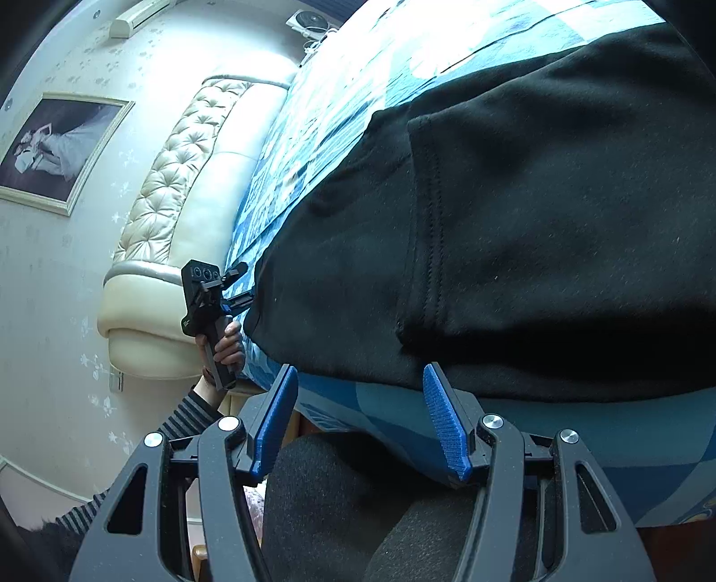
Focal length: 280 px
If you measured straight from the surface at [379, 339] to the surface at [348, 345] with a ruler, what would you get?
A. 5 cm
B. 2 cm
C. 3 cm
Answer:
C. 3 cm
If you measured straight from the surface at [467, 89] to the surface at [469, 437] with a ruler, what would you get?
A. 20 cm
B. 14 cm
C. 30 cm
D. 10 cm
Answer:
A. 20 cm
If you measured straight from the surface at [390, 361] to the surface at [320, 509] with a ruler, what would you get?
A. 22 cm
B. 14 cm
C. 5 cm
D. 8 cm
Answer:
B. 14 cm
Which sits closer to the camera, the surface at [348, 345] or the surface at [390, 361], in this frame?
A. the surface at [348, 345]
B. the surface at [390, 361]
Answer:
B. the surface at [390, 361]
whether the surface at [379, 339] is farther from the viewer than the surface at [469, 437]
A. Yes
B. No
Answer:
A. Yes
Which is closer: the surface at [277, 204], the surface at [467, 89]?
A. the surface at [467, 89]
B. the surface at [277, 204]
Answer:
A. the surface at [467, 89]
